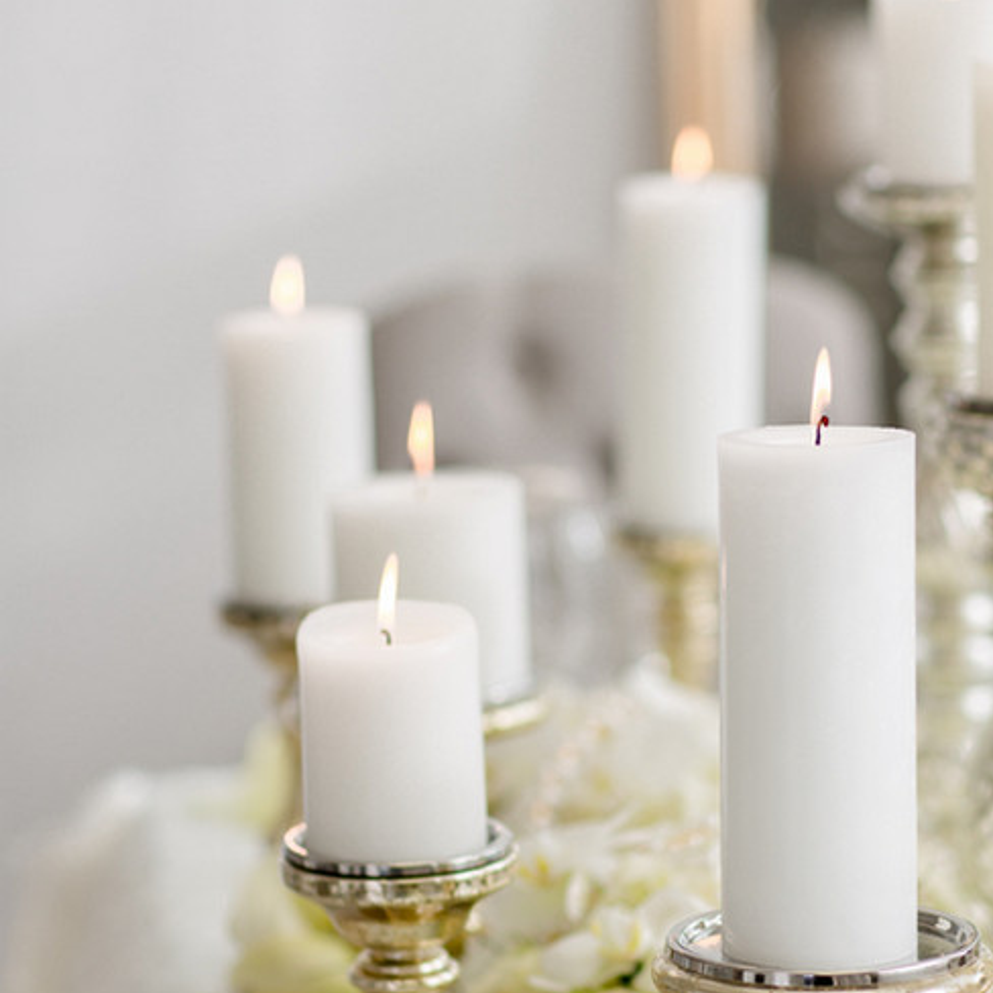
Q1. Please tell me how long the short white pillar candle at <816, 698> is.
A1. roughly 0.6 ft

Q2. how wide would u say the short white pillar candle at <816, 698> is
A2. roughly 0.2 ft

Q3. What is the depth value of the short white pillar candle at <816, 698>?
A3. roughly 4.3 ft

